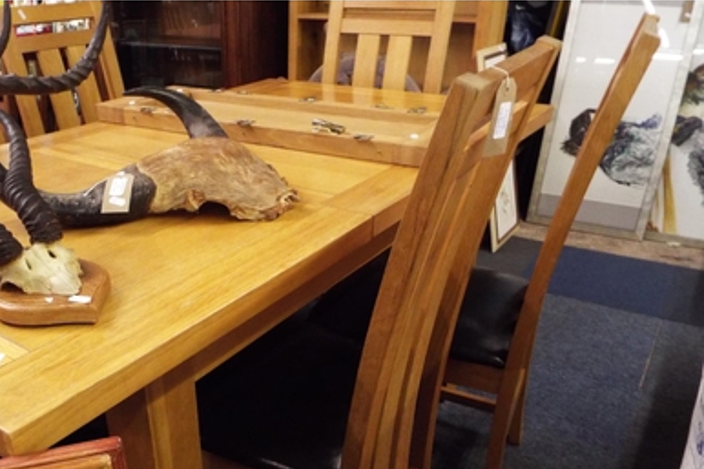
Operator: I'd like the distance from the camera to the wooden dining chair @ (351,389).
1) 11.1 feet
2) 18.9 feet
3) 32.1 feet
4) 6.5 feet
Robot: 4
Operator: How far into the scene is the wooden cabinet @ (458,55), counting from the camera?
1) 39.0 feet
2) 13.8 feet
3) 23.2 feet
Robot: 2
